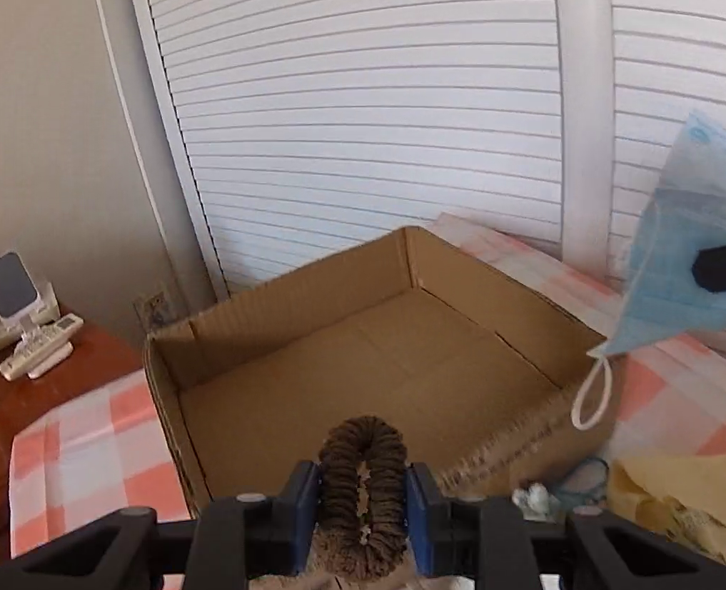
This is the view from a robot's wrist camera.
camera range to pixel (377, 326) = 0.464 m
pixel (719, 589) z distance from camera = 0.055 m
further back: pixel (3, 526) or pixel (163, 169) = pixel (163, 169)
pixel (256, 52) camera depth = 0.725 m
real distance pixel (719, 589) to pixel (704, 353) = 0.398 m
